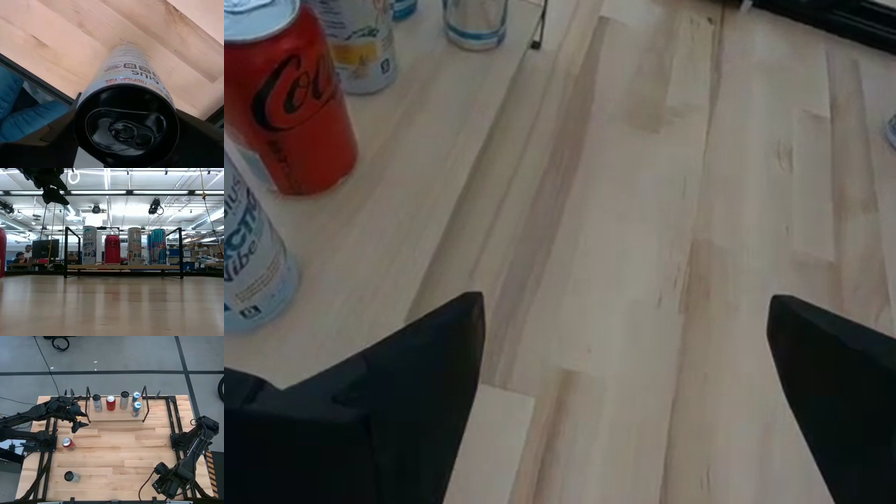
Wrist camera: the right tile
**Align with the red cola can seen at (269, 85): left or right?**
left

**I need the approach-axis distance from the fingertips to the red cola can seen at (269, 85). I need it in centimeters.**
15.9 cm

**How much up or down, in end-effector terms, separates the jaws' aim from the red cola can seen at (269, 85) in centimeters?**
4.2 cm up

